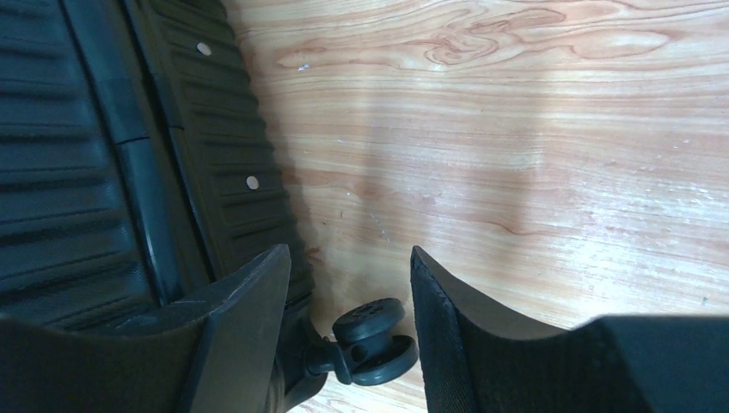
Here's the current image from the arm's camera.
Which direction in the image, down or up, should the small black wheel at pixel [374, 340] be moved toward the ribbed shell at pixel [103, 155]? Up
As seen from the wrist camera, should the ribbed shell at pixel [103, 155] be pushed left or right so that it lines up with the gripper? Right
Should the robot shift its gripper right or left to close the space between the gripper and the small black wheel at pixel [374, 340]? Right
